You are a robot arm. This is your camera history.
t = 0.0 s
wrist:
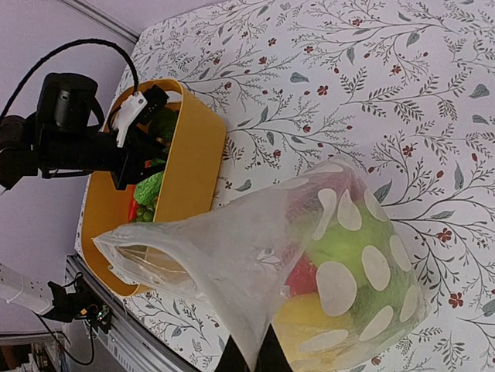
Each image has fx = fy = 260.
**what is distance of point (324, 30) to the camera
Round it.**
35 centimeters.

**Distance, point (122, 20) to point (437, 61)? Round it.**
82 centimeters.

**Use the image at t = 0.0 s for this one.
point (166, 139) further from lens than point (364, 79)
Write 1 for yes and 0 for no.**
1

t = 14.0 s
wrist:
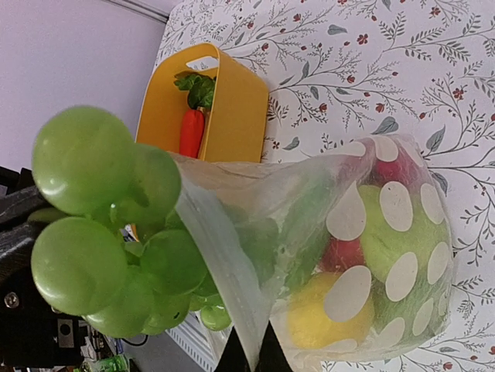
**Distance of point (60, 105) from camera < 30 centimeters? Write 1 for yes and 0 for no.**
0

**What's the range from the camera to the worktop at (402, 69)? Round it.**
25 centimeters.

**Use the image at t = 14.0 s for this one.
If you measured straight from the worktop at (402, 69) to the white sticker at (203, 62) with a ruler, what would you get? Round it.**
29 centimeters.

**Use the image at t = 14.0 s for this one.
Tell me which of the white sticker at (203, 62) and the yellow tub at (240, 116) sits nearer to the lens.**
The yellow tub.

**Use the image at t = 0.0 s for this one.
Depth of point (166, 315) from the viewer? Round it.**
42 centimeters.

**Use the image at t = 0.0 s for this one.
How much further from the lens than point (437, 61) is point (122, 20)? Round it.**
39 centimeters.

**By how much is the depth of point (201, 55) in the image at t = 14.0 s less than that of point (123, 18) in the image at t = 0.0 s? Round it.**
27 centimeters.

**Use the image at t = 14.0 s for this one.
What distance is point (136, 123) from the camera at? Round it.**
75 centimeters.

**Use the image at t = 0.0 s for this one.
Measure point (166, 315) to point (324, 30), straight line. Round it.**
55 centimeters.

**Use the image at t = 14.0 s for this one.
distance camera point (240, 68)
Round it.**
33 centimeters.

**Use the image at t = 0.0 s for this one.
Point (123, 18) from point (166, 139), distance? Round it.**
51 centimeters.

